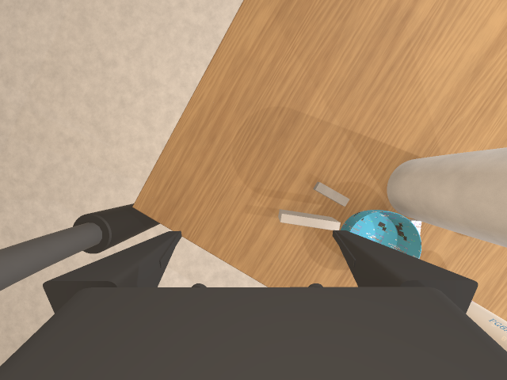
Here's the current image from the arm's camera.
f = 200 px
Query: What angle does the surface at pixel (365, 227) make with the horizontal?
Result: About 0 deg.
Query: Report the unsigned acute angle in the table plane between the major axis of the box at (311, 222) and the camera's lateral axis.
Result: About 8 deg.
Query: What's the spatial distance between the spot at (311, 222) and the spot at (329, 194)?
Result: About 7.4 cm.
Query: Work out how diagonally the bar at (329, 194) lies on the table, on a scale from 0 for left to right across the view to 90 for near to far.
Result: About 30 deg.
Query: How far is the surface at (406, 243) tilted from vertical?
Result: About 10 deg.
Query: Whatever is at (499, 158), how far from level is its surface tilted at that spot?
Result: About 89 deg.
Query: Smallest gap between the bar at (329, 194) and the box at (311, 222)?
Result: About 3.2 cm.
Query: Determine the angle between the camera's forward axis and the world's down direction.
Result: About 5 deg.
